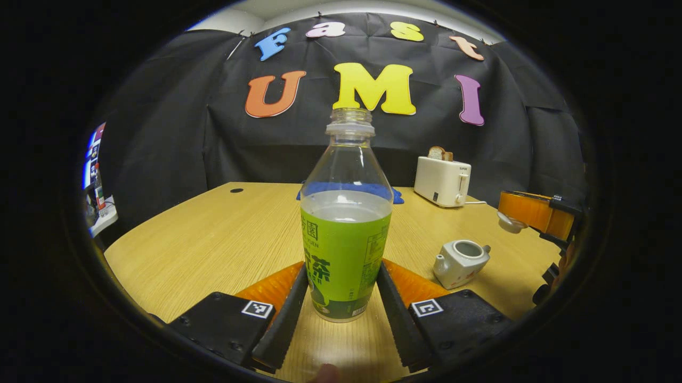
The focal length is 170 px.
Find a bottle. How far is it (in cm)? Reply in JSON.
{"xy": [347, 194], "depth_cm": 9.2}
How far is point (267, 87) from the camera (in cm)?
57.2
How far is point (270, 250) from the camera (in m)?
0.24
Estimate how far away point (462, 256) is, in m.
0.15
